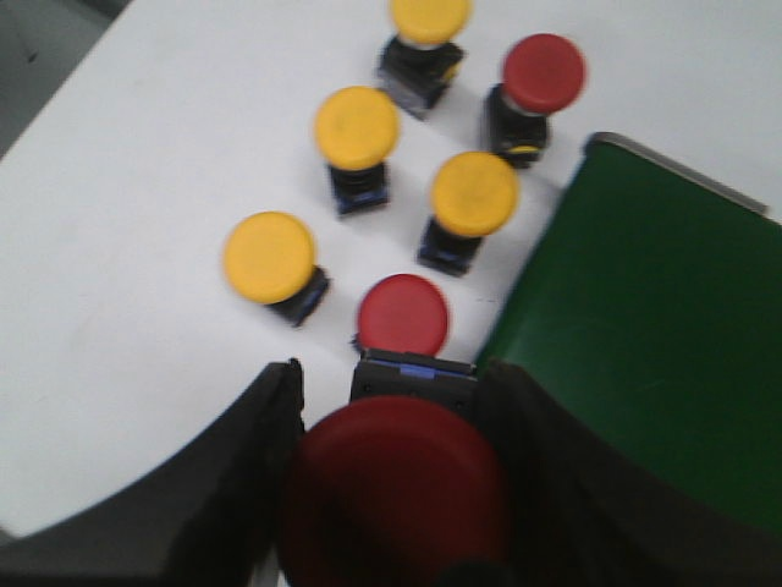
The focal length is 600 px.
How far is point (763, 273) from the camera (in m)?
0.253
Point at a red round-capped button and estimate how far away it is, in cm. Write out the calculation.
Location: (544, 72)
Edge pixels: (544, 33), (544, 114)
Size in pixels = 114 - 33 = 81 px
Real size ~ 3.8 cm
Distance = focal length * real size / size in pixels = 600 * 3.8 / 81 = 28.1 cm
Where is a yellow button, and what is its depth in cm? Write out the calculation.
Location: (357, 121)
Edge pixels: (315, 129), (398, 129)
Size in pixels = 398 - 315 = 83 px
Real size ~ 3.6 cm
Distance = focal length * real size / size in pixels = 600 * 3.6 / 83 = 26.0 cm
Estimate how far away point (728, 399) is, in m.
0.240
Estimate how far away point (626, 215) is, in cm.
25.7
